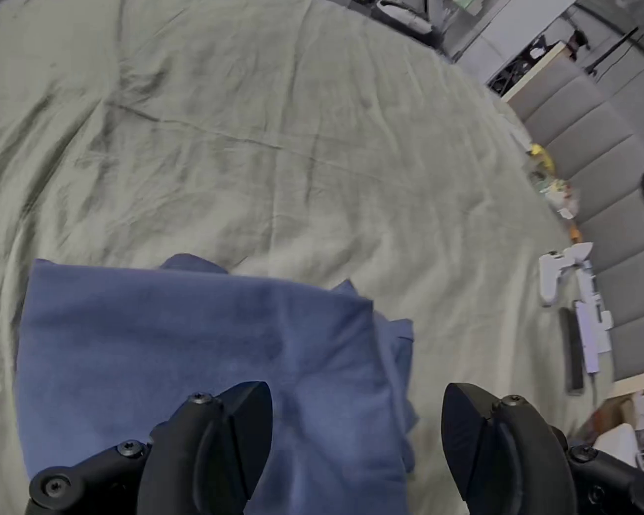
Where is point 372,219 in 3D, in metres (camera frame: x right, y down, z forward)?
(0.049, -0.037, 0.269)

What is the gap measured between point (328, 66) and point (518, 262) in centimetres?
43.1

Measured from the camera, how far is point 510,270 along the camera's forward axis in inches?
13.51

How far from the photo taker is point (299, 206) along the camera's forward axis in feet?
0.786

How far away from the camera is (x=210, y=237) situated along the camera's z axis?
0.641 feet

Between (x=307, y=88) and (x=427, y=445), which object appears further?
(x=307, y=88)

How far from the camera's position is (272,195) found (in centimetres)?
23.3

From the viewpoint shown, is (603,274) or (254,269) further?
(603,274)

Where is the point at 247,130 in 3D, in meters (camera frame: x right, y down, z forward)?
(-0.075, -0.123, 0.252)

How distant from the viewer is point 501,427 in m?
0.059

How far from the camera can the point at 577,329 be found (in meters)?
0.372

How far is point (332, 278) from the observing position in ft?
0.730

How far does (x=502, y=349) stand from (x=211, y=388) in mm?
302

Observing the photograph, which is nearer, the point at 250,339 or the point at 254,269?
the point at 250,339

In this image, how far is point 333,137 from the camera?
0.982ft

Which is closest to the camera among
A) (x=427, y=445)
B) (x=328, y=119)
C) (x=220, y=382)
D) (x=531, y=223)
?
(x=220, y=382)

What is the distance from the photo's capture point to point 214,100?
25.2 centimetres

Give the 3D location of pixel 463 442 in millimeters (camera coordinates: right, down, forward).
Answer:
(50, 68, 79)

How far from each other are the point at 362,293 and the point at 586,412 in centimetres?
51.8

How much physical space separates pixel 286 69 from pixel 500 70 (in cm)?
271.1

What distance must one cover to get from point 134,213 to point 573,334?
2.104 ft

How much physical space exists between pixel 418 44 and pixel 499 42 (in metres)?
2.372

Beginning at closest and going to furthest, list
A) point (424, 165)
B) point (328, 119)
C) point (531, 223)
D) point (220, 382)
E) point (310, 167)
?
1. point (220, 382)
2. point (310, 167)
3. point (328, 119)
4. point (424, 165)
5. point (531, 223)
